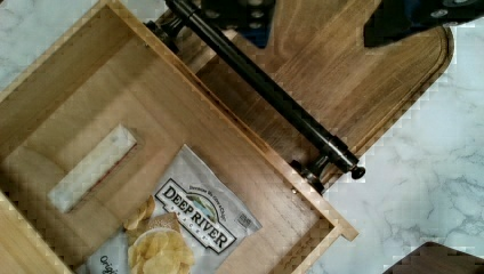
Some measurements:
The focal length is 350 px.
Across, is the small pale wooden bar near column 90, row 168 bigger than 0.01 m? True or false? True.
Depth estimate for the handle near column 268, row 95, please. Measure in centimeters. 38.2 cm.
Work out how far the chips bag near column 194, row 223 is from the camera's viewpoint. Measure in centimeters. 38.7 cm.
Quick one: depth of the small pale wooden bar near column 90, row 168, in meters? 0.403 m.
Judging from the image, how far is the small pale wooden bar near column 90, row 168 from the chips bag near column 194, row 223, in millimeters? 135 mm.
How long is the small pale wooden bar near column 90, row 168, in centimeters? 11.9 cm.
